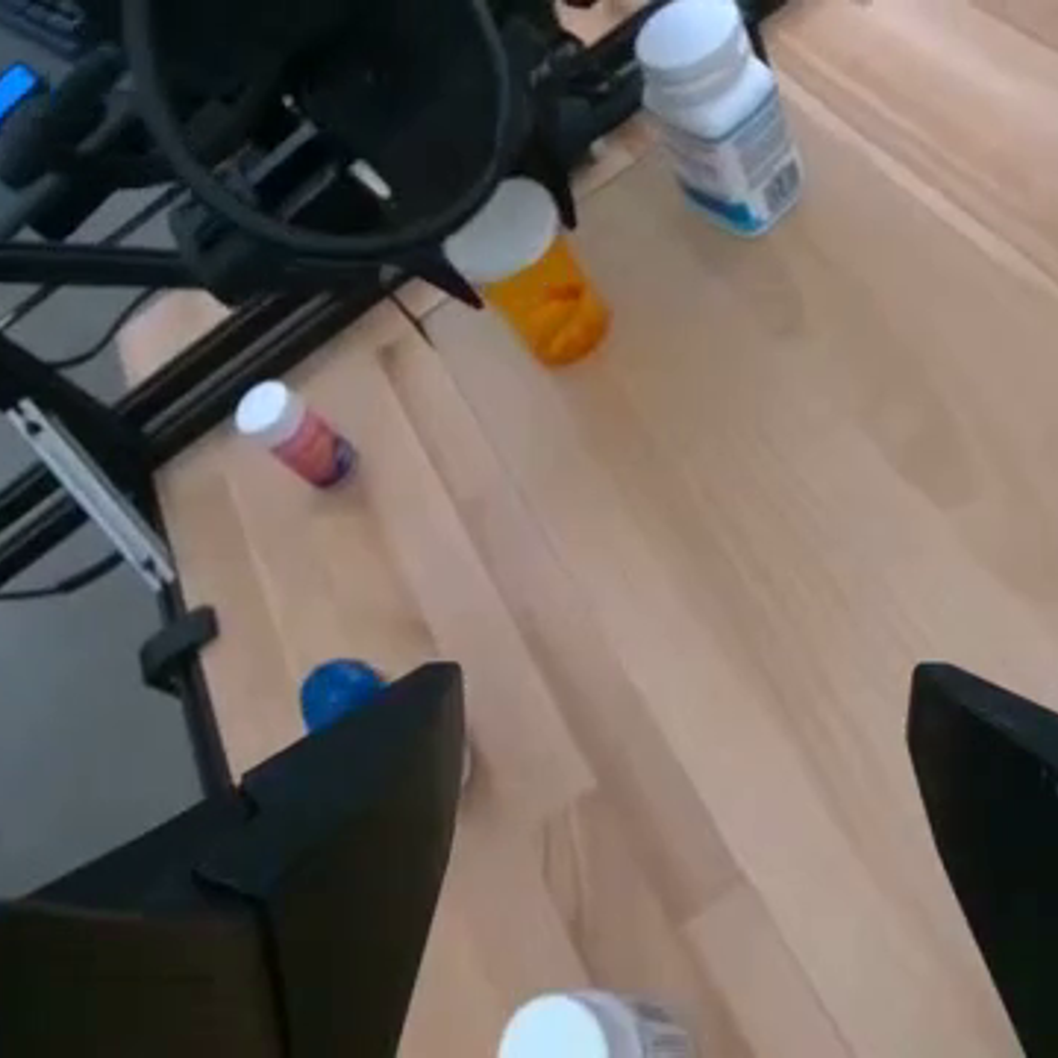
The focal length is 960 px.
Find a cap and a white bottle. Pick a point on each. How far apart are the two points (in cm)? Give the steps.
Cap: at (492, 248), depth ≈ 35.6 cm
White bottle: at (709, 92), depth ≈ 34.4 cm
Difference across the image ≈ 9.6 cm
Depth difference = 35.6 - 34.4 = 1.2 cm
Total distance = sqrt(difference across the image^2 + depth difference^2) = sqrt(9.6^2 + 1.2^2) = 9.7 cm
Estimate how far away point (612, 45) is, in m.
0.715
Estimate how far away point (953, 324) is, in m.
0.340
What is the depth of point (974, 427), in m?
0.319
